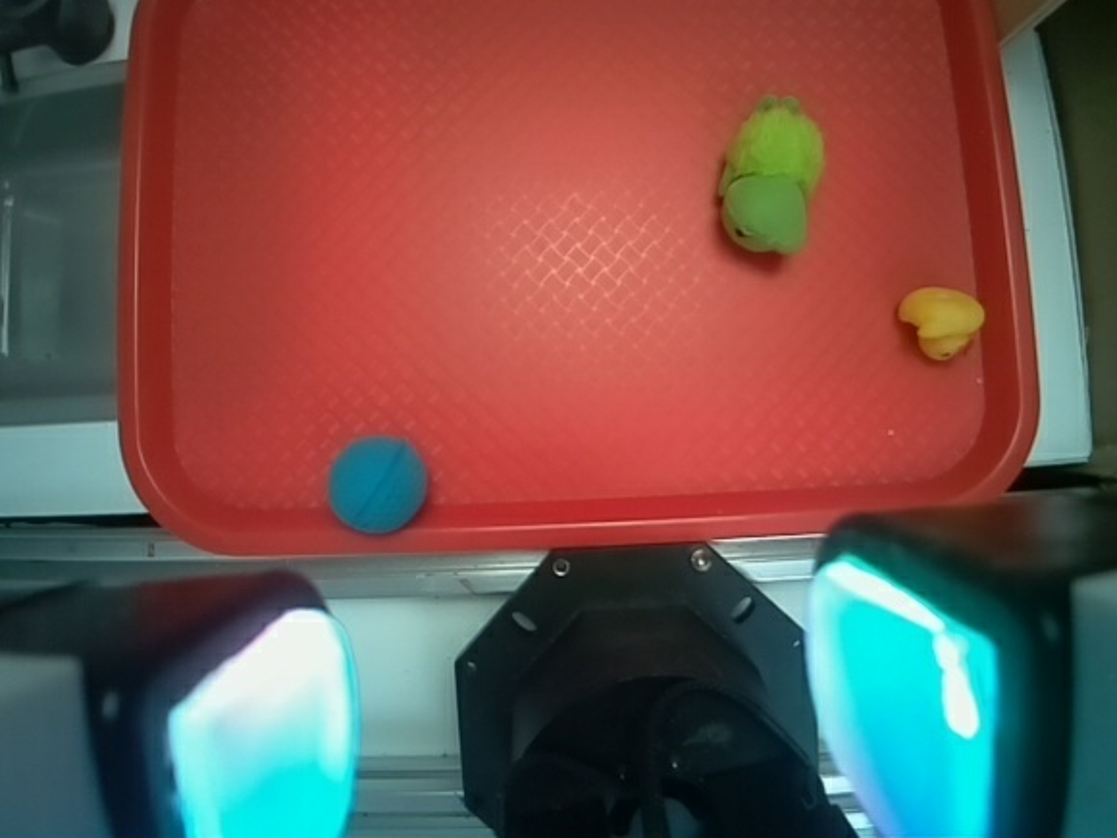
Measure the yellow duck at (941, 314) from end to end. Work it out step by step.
Real span ≈ 3.5 cm
Endpoints: (924, 288), (964, 349)
Span in pixels = sqrt((964 - 924)^2 + (349 - 288)^2) = 73 px
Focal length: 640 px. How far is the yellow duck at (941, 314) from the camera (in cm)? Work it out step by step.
Distance = focal length * real span / span in pixels = 640 * 3.5 / 73 = 30.7 cm
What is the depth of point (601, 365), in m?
0.30
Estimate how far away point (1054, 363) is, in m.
0.31
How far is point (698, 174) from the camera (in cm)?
31.2
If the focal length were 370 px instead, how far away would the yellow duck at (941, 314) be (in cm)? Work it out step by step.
Distance = focal length * real span / span in pixels = 370 * 3.5 / 73 = 17.7 cm
